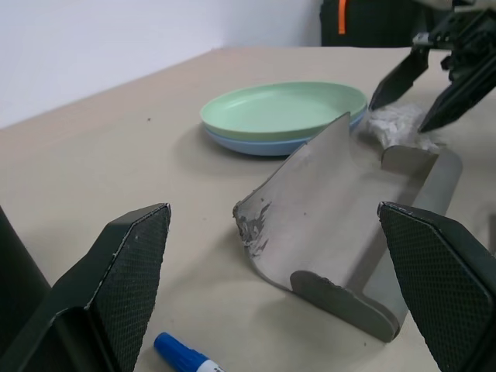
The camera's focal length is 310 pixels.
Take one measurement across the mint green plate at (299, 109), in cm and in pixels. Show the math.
Actual size ≈ 17.8 cm
Opposite edges: (202, 119), (365, 103)
Size in the image = √((365 - 202)² + (119 - 103)²) = 164 px
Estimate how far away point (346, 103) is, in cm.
33.4
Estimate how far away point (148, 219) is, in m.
0.083
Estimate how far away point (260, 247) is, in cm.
17.5
